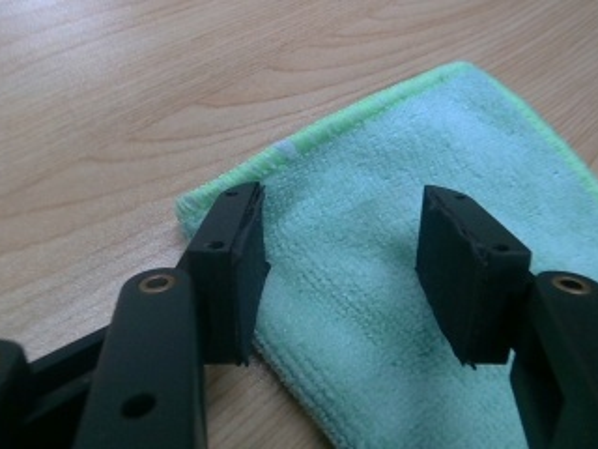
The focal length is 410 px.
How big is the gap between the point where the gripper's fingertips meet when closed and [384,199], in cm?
1.3

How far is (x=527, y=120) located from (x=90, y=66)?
150 mm

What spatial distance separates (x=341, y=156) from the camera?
0.384 ft

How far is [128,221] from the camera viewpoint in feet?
0.36

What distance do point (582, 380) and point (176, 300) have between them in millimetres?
59

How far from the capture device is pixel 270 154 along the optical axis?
112 mm

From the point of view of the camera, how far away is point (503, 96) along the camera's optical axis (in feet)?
0.49

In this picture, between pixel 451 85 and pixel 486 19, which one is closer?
pixel 451 85

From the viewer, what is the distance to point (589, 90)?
171 millimetres

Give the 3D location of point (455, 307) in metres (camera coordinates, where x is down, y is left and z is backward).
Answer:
(0.017, -0.032, -0.081)

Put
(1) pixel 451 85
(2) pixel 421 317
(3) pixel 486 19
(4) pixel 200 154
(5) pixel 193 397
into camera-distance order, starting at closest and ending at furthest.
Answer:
(5) pixel 193 397 → (2) pixel 421 317 → (4) pixel 200 154 → (1) pixel 451 85 → (3) pixel 486 19

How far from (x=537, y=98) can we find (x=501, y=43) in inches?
1.19

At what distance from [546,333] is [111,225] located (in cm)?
10.1

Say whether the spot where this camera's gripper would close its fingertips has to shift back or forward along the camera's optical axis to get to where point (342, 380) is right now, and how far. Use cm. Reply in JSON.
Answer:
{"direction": "back", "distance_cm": 2.2}

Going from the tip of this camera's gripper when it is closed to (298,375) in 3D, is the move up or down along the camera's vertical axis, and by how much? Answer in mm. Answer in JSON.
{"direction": "down", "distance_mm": 31}

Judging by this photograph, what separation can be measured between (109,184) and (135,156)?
0.01m

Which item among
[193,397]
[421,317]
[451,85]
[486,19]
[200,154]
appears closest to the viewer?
[193,397]

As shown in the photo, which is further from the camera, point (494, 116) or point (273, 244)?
point (494, 116)

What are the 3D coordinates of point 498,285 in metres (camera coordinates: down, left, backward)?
(0.011, -0.036, -0.071)

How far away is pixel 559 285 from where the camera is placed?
0.07 m

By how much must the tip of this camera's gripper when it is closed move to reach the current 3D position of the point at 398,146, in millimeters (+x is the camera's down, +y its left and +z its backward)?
(-26, -16, -11)

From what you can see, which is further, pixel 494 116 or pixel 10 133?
pixel 494 116

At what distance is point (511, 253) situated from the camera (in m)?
0.07

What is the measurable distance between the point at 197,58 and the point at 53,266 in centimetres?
7.9

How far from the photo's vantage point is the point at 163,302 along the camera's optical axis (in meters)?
0.07

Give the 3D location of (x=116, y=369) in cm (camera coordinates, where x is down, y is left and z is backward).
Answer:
(1.9, 2.4, -5.4)

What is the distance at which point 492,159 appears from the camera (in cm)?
12.9
